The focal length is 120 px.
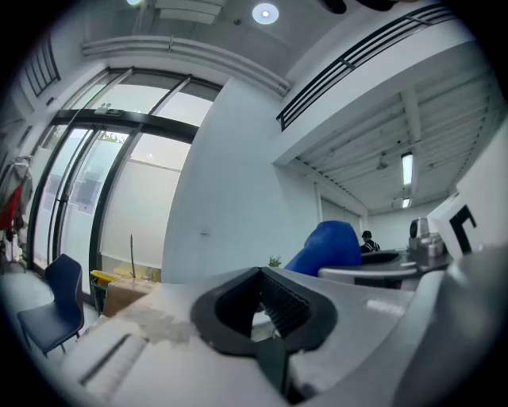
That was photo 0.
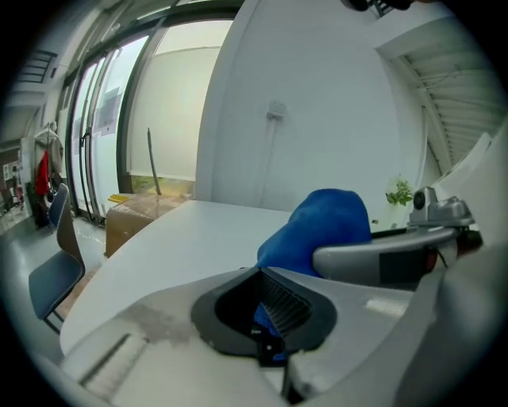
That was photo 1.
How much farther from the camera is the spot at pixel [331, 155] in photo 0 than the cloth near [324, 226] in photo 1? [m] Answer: 1.59 m
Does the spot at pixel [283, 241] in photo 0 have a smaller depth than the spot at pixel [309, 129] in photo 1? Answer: nope
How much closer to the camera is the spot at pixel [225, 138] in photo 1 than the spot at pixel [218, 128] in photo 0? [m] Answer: 0.88 m
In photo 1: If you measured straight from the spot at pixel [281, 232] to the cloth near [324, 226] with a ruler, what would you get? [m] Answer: 0.04 m
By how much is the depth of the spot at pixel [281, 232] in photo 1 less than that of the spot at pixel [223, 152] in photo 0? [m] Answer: 1.25 m
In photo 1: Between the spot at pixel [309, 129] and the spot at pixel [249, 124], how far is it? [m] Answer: 0.32 m
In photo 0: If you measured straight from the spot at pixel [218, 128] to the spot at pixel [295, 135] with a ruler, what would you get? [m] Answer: 1.02 m
